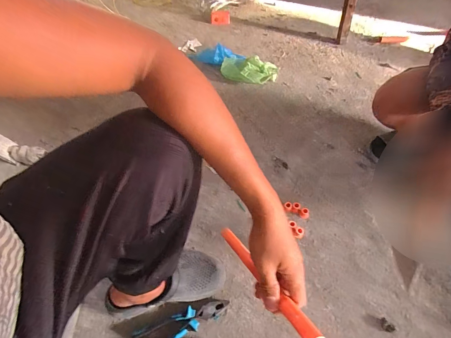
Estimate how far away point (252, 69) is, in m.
1.179
